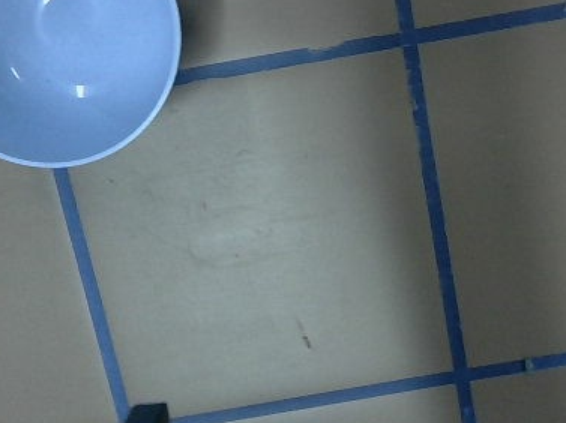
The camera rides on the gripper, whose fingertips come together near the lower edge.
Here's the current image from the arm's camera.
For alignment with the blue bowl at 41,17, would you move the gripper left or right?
left

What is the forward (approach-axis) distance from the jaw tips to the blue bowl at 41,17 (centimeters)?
about 27.7 cm

